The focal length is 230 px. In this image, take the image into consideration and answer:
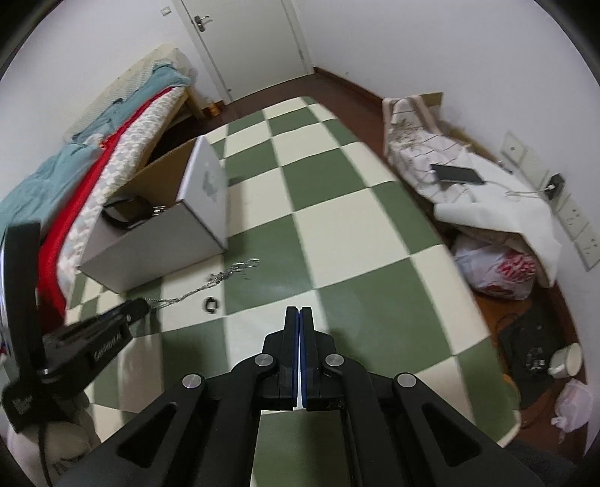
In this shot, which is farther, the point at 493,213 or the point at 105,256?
the point at 493,213

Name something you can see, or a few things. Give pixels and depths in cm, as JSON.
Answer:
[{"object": "checkered table", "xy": [337, 239], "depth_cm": 18.0}]

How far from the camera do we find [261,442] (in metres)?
0.114

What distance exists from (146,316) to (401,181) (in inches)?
27.30

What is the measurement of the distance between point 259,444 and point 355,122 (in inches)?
51.10

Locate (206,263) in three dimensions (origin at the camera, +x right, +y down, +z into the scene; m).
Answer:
(-0.086, 0.008, 0.205)

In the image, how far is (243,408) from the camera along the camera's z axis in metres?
0.054

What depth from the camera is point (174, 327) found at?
0.177 meters

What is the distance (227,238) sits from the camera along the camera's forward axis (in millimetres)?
213

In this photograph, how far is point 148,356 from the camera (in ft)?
0.552

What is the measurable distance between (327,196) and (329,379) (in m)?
0.166

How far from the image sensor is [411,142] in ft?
1.825

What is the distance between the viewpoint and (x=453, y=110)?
55.4cm

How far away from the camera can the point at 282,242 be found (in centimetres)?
19.3

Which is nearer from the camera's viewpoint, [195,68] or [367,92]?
[367,92]

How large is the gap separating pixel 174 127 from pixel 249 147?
7.205ft

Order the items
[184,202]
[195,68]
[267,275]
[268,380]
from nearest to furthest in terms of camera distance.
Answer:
1. [268,380]
2. [184,202]
3. [267,275]
4. [195,68]

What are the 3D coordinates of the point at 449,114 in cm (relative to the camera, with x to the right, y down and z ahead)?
(54.1, -50.2, 58.3)
